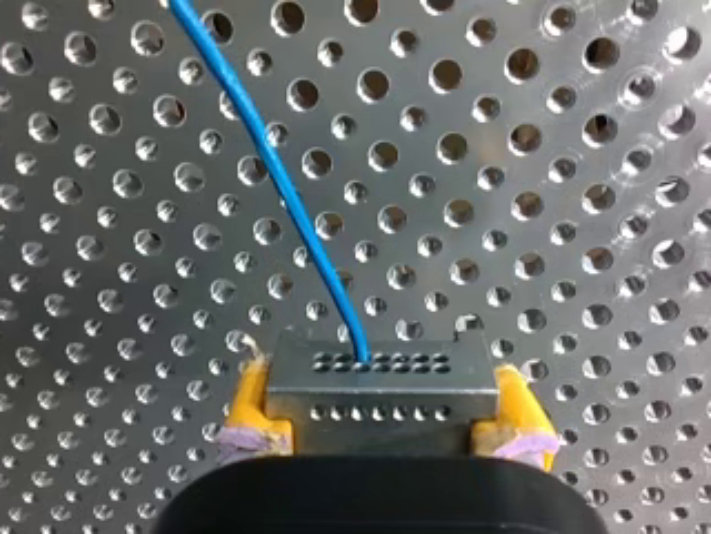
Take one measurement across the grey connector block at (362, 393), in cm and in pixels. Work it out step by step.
Physical span ≈ 4.0 cm
Endpoints: (267, 392), (496, 395)
Apparent span = √((496 − 267)² + (395 − 392)²) = 229 px
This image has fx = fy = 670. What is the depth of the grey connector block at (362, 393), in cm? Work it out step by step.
Depth = focal length × physical span ÷ apparent span = 670 × 4.0 ÷ 229 = 11.7 cm
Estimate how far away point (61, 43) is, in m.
0.186
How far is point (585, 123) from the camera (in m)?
0.183
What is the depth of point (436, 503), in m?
0.078
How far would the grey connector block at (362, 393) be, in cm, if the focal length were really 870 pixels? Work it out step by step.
Depth = focal length × physical span ÷ apparent span = 870 × 4.0 ÷ 229 = 15.2 cm
